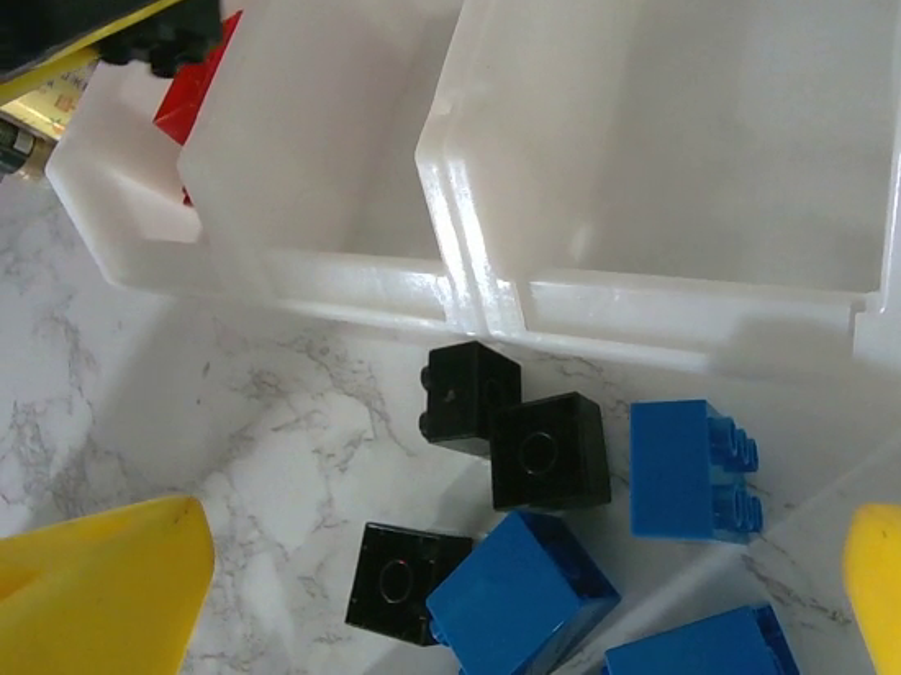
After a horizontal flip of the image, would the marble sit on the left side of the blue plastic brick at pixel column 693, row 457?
no
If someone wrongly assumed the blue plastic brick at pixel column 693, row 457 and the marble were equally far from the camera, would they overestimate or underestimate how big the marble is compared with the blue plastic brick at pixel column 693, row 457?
underestimate
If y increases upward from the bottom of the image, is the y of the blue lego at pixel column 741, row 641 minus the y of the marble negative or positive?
negative
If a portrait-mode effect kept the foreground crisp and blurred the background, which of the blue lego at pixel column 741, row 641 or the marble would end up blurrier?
the marble
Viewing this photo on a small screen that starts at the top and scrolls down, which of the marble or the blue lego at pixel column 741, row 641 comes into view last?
the blue lego
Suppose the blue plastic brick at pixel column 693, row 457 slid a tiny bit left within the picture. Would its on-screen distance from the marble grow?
no
